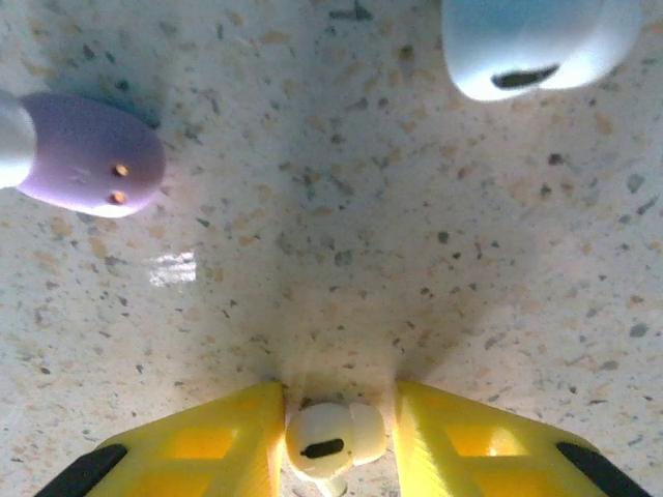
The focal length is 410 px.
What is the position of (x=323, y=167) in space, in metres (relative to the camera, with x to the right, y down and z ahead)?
(-0.001, -0.014, 0.065)

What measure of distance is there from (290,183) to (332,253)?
0.048ft

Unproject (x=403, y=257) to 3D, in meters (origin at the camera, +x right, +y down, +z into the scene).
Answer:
(0.013, 0.001, 0.073)

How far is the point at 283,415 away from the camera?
0.294ft

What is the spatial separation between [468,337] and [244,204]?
5.1 centimetres

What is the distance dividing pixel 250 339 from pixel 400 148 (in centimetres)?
4.9

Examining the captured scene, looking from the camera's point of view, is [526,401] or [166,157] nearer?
[166,157]

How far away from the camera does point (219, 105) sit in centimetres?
6.0

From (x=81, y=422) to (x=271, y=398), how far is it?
0.182 feet

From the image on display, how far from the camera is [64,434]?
0.103m

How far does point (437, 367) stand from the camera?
8.7 centimetres

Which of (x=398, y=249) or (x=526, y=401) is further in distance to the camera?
(x=526, y=401)

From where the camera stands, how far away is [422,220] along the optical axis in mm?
69

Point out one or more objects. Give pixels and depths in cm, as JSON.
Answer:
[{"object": "tiny white plastic earbud", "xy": [332, 440], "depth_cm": 8.4}, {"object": "table", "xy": [414, 259], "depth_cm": 7.3}]

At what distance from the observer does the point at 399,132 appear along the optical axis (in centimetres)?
6.1

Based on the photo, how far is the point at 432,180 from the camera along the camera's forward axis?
2.57 inches

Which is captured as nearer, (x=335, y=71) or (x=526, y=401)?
(x=335, y=71)

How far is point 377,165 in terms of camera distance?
0.211 ft
